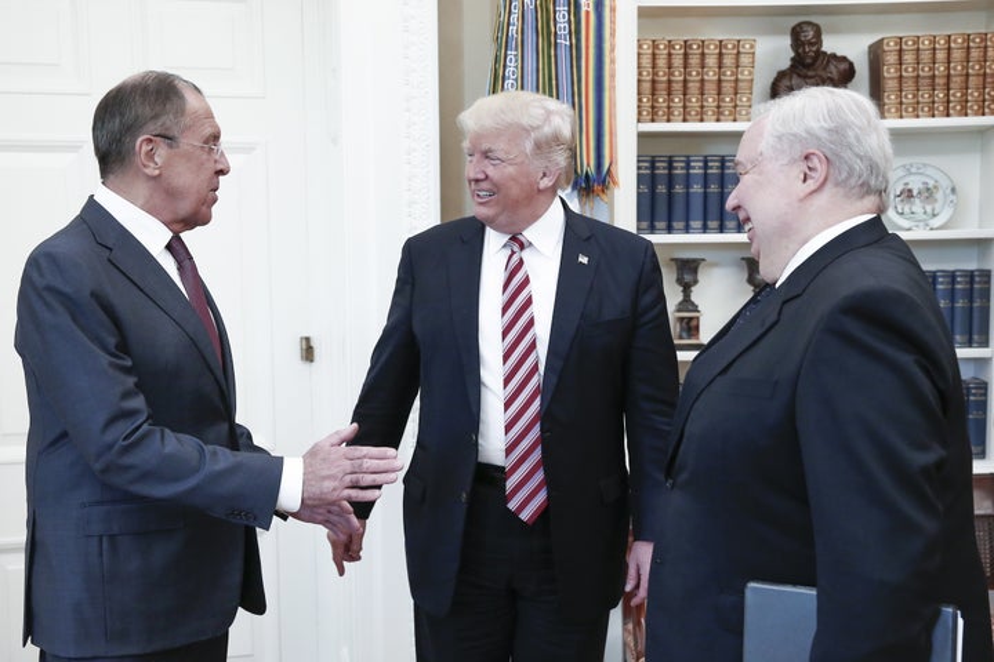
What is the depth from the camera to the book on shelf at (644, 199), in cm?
323.6
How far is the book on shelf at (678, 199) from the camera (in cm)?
324.8
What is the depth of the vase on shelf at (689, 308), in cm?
334.0
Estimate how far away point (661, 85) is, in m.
3.182
